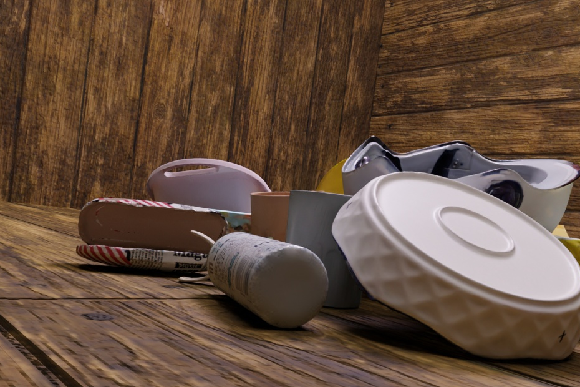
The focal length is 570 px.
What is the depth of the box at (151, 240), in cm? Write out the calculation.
Opposite edges: (78, 221), (224, 234)
Physical span ~ 15.7 cm
Span in pixels = sqrt((224 - 78)**2 + (234 - 221)**2) = 147 px
Depth = focal length * physical span / span in pixels = 570 * 15.7 / 147 = 60.9 cm
